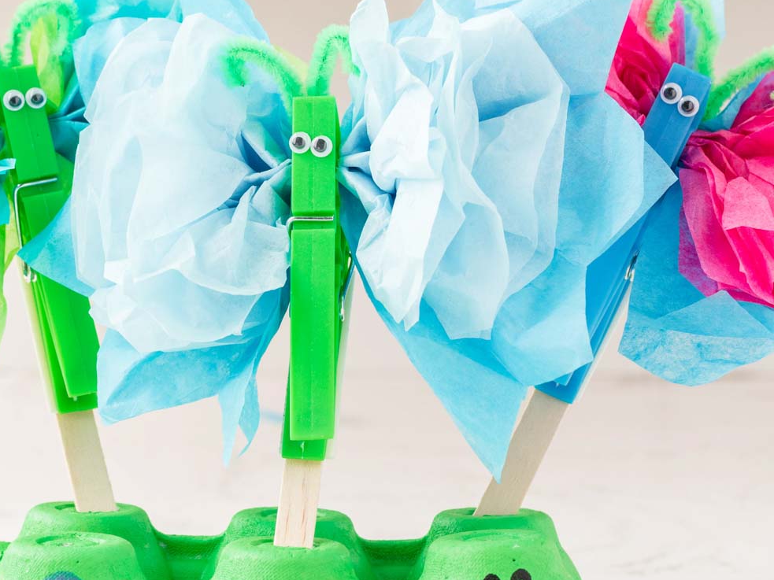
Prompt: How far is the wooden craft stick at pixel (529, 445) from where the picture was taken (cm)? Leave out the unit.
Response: 52

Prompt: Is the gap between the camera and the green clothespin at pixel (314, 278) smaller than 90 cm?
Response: yes

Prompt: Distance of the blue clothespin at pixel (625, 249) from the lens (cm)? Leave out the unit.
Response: 50

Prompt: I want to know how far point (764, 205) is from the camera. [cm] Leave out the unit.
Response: 49

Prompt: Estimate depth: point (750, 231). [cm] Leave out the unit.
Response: 49

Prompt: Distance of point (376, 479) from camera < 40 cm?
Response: no

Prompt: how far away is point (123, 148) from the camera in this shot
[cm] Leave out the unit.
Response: 48

